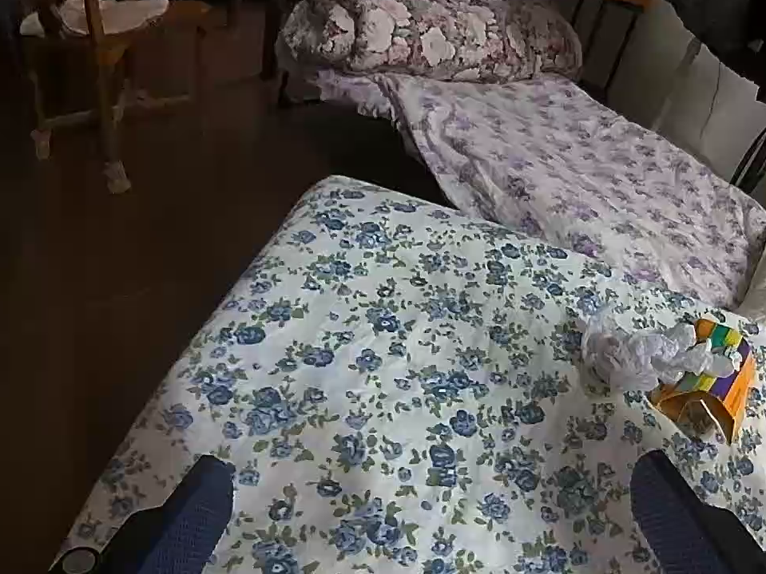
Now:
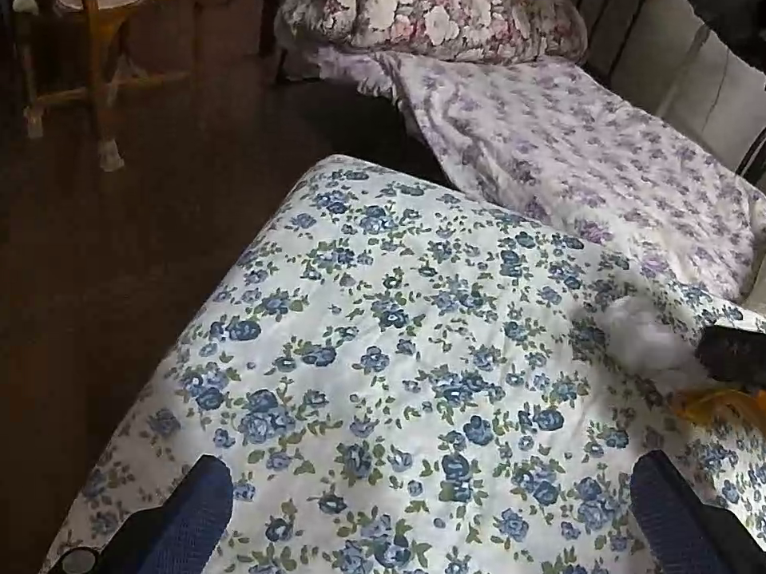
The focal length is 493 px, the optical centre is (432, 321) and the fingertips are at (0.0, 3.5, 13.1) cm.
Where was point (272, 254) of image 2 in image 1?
[276, 267]
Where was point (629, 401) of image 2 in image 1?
[608, 398]
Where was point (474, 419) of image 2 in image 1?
[460, 413]
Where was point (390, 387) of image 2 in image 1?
[382, 385]
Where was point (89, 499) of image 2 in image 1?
[108, 484]
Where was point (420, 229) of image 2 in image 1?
[412, 243]
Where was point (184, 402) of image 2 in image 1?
[197, 398]
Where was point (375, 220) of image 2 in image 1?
[370, 235]
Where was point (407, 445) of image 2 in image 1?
[398, 436]
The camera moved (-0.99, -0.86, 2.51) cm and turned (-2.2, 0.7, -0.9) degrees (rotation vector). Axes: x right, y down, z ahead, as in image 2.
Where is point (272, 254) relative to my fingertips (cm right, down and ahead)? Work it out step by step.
Same point in image 1: (276, 267)
Lens distortion: small
With the camera's turn undone = (276, 267) rotated by (2.2, -0.7, 0.9) degrees = (270, 245)
Disparity in y = 245 - 254 = -9 px, too small to triangulate
Depth by eye ≈ 28.0 cm
Right of the camera ≈ -9.5 cm
Down from the camera ≈ -4.0 cm
Offset = (right, down, depth) - fingertips = (-9.5, -4.0, 28.0) - (0.0, 3.5, 13.1) = (-9.5, -7.5, 14.9) cm
If I closed now, would that point be between the fingertips? no
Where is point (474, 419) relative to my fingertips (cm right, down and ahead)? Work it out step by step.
Same point in image 1: (460, 413)
Lens distortion: small
With the camera's turn undone = (460, 413) rotated by (2.2, -0.7, 0.9) degrees = (453, 394)
Disparity in y = 394 - 419 = -25 px
Pixels from centre = 394 - 321 = 73 px
Depth = (focal length * move down - pixels from centre * move ahead) / disparity = (493 * (-0.86) - 73 * 2.51) / (-25) = (-423.98 - 183.23) / (-25) = -607.21 / (-25) = 24.3 cm
Right of the camera = (x - centre x) * depth / focal length = (474 - 432) * 24.3 / 493 = 2.1 cm
Down from the camera = (y - centre y) * depth / focal length = (419 - 321) * 24.3 / 493 = 4.8 cm
Offset = (right, down, depth) - fingertips = (2.1, 4.8, 24.3) - (0.0, 3.5, 13.1) = (2.1, 1.3, 11.2) cm
If I closed now, would that point be between the fingertips? no
